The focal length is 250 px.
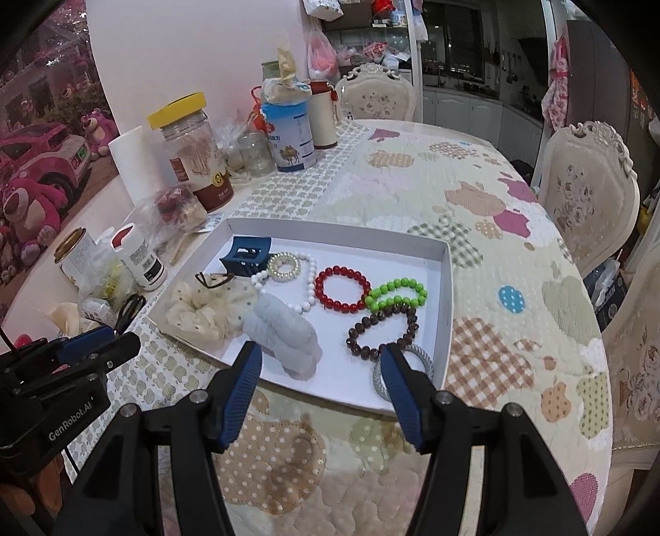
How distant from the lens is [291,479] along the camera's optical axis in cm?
16.6

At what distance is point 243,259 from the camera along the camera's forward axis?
313mm

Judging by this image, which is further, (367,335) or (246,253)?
(246,253)

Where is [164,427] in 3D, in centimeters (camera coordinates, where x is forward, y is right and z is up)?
(6.3, -5.2, -4.9)

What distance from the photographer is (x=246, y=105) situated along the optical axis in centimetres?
66.0

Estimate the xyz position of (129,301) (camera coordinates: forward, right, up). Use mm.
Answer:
(339, -319, -32)

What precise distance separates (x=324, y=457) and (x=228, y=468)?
0.09 metres

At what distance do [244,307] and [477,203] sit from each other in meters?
0.42

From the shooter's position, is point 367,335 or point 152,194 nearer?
point 367,335

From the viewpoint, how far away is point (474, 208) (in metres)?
0.37

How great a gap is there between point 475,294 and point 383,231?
140mm

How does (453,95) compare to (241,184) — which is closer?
(241,184)

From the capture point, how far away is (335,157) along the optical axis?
1.846 feet

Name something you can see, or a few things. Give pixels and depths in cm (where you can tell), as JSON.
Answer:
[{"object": "silver coil bracelet", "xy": [425, 356]}, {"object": "white bead strand", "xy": [307, 285]}, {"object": "quilted tabletop", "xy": [475, 214], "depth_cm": 35.5}]

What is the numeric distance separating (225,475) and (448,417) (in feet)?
0.70

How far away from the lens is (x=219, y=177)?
46.4 centimetres

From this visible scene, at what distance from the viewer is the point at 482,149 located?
0.56 metres

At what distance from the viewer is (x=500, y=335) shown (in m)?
0.22
